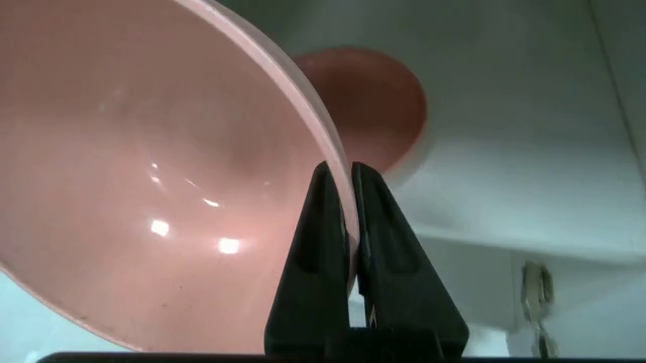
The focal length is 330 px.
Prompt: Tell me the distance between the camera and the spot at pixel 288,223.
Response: About 145mm.

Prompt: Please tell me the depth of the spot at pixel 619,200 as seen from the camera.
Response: About 216mm.

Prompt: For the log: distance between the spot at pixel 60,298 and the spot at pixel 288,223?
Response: About 104mm.

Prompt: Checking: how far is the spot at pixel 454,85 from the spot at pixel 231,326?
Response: About 279mm.

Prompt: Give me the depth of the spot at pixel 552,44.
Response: About 321mm.

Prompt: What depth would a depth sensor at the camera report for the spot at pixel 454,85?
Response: About 309mm.

